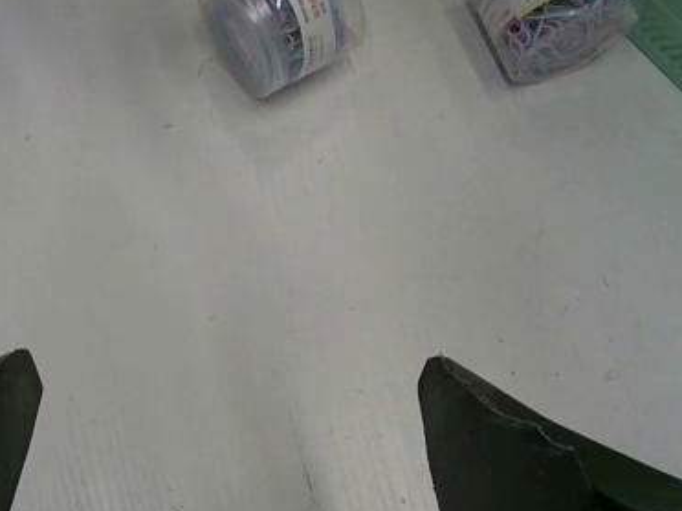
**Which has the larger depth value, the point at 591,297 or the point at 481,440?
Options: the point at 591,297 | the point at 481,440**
the point at 591,297

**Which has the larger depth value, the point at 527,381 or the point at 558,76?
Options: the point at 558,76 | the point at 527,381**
the point at 558,76

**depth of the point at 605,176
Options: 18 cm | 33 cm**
33 cm

